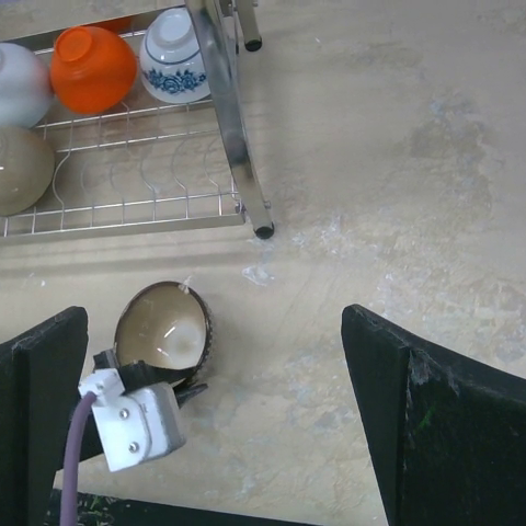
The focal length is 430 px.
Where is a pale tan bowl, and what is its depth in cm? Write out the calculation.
Position in the image: (6, 167)
Edges: (7, 127), (7, 215)
Span in the image = 215 - 127 = 88 px
Real span ≈ 10.1 cm
Depth = focal length * real span / span in the image = 430 * 10.1 / 88 = 49.4 cm
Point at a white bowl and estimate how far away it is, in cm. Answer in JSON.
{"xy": [6, 84], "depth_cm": 50.9}
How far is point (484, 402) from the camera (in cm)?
6.8
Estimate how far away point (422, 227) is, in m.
0.46
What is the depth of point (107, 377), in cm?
25.9
